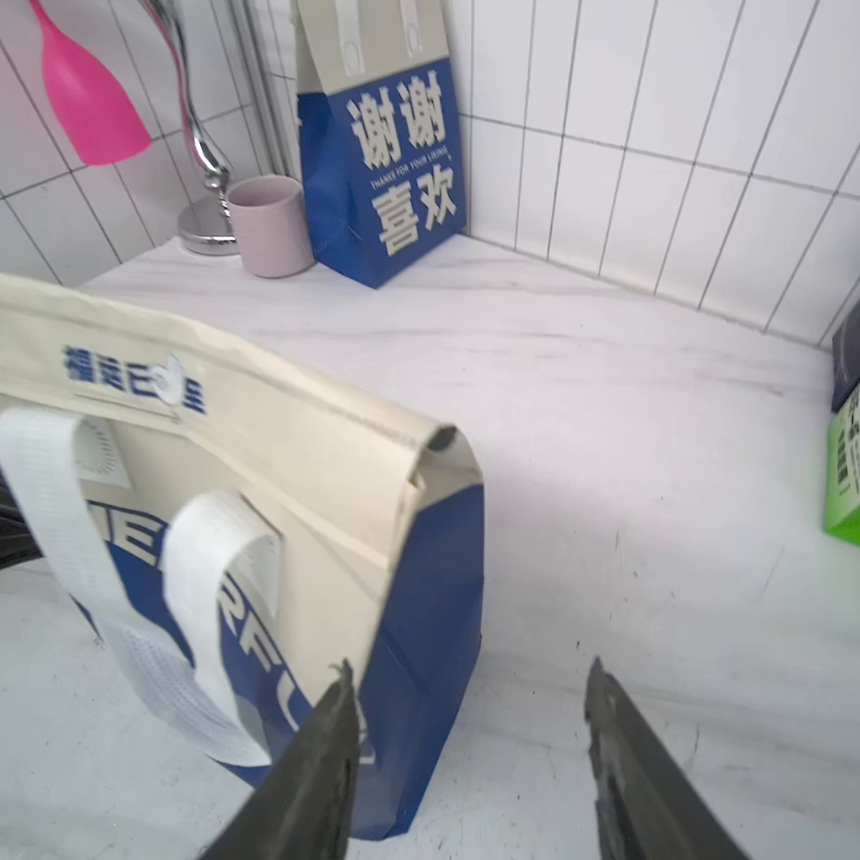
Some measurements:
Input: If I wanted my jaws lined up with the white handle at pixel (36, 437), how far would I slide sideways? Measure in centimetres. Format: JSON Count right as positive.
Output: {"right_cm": -13.3}
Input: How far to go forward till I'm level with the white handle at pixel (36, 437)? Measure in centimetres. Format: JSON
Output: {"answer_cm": 6.6}
